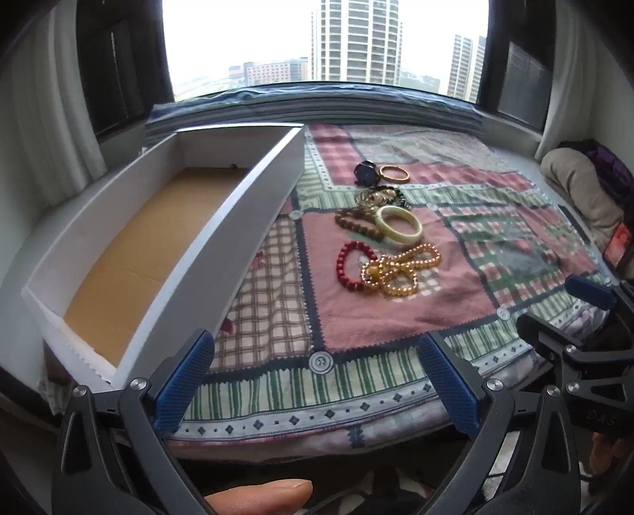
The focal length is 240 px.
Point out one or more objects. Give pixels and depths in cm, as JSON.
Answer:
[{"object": "tan floor", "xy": [131, 253], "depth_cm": 32.2}]

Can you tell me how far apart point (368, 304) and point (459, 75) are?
3.463 ft

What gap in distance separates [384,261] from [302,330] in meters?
0.137

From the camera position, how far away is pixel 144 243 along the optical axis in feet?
1.106

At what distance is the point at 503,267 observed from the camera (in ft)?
0.971

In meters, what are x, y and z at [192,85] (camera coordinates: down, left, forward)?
(-0.630, 0.434, 0.621)

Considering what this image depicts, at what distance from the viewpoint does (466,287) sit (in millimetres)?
276

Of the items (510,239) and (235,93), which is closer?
(510,239)

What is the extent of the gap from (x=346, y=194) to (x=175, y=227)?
0.984 ft

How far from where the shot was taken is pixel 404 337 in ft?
0.765

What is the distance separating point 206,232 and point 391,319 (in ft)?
0.674

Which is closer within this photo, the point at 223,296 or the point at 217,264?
the point at 217,264

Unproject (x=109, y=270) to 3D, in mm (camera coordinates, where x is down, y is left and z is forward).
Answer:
(13, 338, 299)

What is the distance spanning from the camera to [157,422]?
5.2 cm

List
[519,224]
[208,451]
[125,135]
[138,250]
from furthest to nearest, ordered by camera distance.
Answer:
[125,135]
[519,224]
[138,250]
[208,451]

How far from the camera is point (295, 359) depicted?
21.8 cm

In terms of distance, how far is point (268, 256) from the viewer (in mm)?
316

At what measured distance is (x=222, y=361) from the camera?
22.0cm
